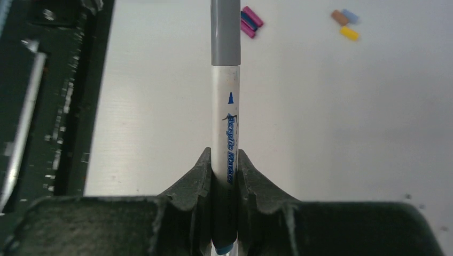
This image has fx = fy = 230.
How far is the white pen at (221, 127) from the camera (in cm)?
10.1
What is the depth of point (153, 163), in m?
0.317
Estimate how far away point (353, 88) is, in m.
0.368
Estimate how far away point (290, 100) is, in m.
0.356
